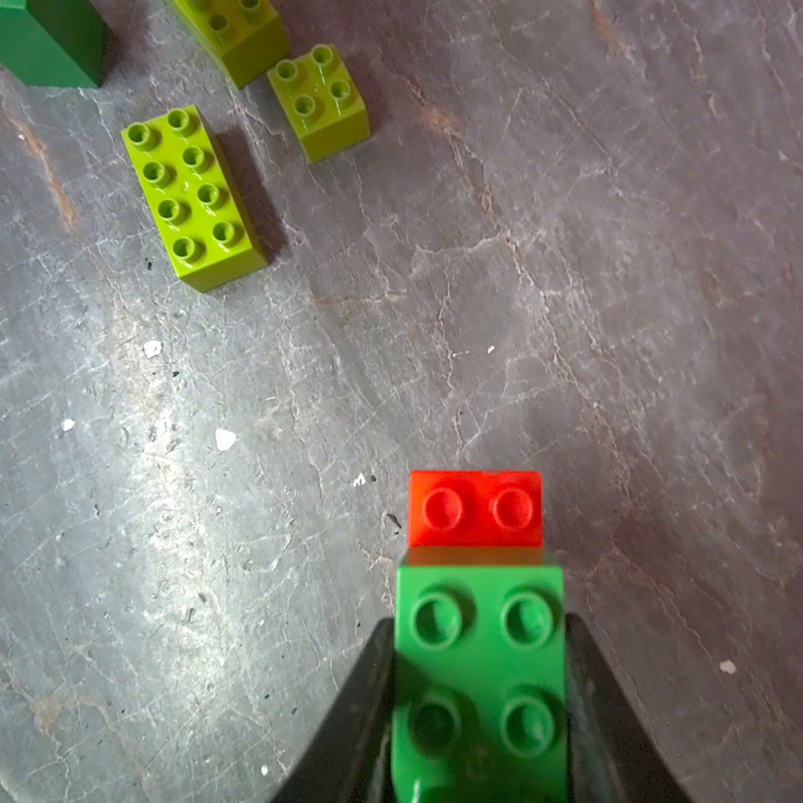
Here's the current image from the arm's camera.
How far must I translate sideways so my jaws align with the lego at pixel (189, 188)?
=> Left: 11.7 centimetres
Tell me how far into the scene the lego at pixel (189, 188) sits, measured from the camera.
=> 18.4 centimetres
vertical offset, wrist-cam image, gripper line to the lego at pixel (189, 188)
=> Up: 7.5 centimetres
